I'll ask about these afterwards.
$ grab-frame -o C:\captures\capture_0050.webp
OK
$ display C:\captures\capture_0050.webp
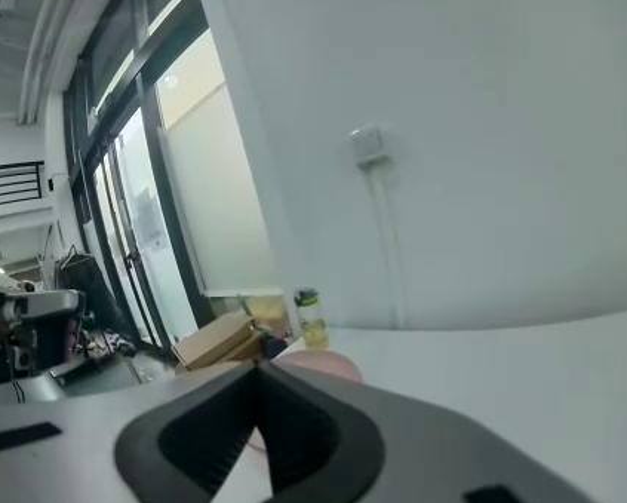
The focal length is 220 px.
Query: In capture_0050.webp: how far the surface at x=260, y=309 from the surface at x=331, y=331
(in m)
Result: 0.65
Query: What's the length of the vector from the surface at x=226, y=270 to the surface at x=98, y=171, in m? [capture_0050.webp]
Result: 2.20
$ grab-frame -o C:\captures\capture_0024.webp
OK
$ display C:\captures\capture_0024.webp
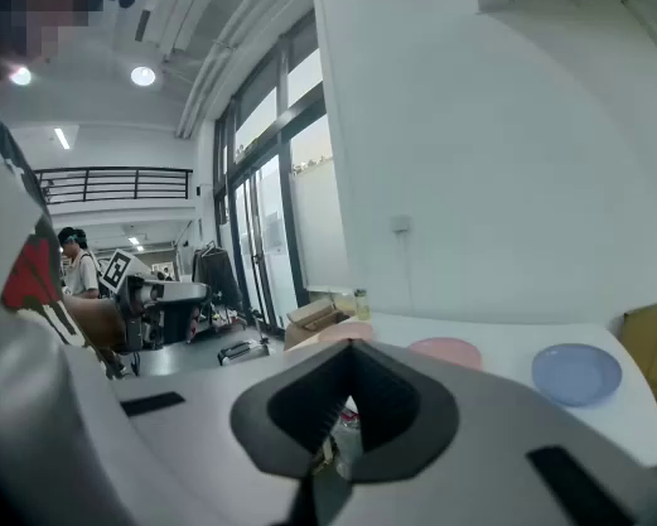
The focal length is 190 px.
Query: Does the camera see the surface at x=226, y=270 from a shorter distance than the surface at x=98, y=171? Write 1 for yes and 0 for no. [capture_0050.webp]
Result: 1
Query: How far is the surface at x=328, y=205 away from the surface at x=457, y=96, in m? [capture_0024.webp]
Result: 1.28
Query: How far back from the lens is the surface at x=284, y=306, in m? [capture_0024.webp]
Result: 2.47
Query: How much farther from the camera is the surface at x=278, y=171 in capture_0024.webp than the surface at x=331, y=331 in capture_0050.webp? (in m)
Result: 1.39
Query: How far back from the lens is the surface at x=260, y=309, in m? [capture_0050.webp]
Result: 1.23
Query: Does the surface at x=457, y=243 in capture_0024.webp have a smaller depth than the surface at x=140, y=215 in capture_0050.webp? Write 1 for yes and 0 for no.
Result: 1
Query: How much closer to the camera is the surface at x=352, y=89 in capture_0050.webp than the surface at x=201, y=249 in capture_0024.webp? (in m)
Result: 2.61
